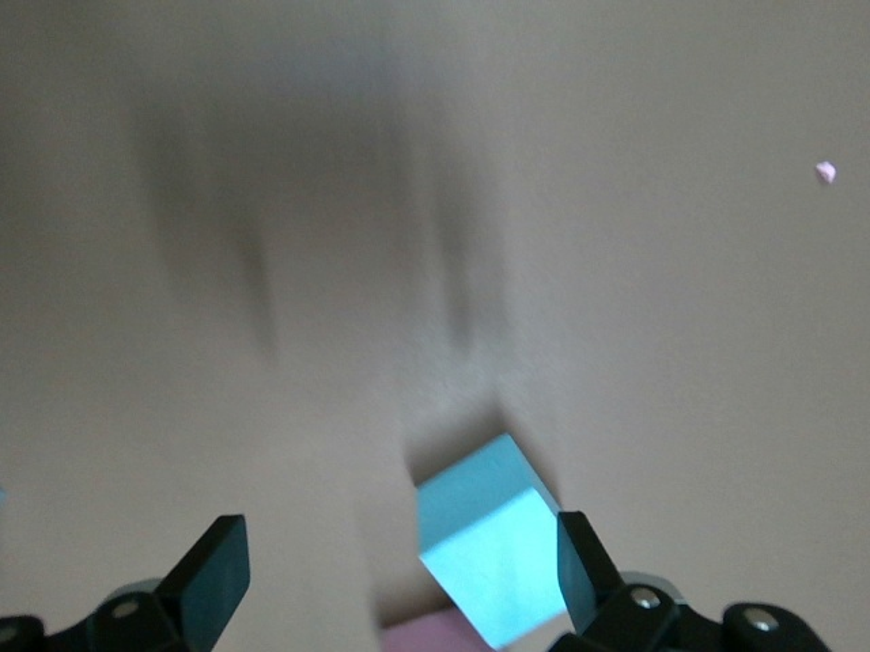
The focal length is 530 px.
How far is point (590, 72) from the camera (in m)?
0.245
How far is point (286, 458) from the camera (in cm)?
27.4
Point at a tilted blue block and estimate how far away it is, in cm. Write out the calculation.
Position in the image: (496, 537)
Opposite edges: (449, 468), (544, 622)
Size in pixels = sqrt((544 - 449)**2 + (622 - 468)**2) = 181 px
Physical size ~ 8.2 cm
Depth = focal length * physical size / size in pixels = 530 * 8.2 / 181 = 24.0 cm
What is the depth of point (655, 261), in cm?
26.5
